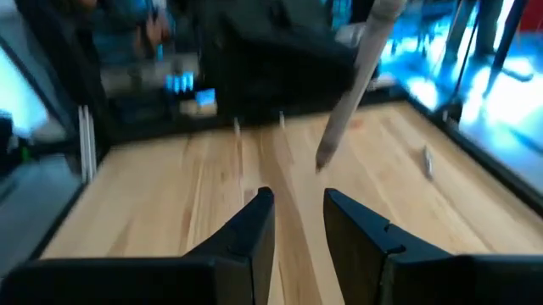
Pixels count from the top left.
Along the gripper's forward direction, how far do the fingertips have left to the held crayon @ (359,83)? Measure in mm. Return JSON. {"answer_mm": 9}
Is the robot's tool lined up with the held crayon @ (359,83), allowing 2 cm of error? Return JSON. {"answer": false}
